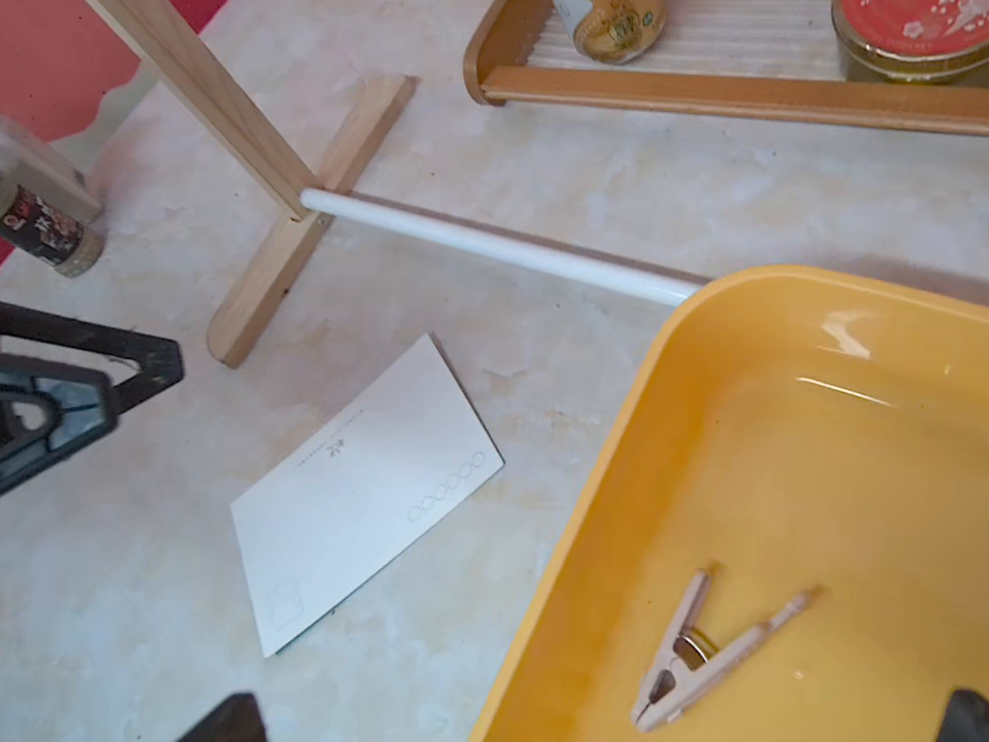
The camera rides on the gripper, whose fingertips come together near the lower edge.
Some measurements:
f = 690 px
How deep is the yellow tray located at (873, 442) relative to the fingertips, in the gripper's pointing direction (centimetres)?
17.6 cm

Forward gap along the gripper's pointing direction between gripper tips and the white clothespin (centimetres)?
12.2 cm

quick check: the white clothespin left or right of the tool tip
right

If I wanted my jaws lined up with the yellow tray, how far would I slide sideways (centimetres)?
right: 11.3 cm

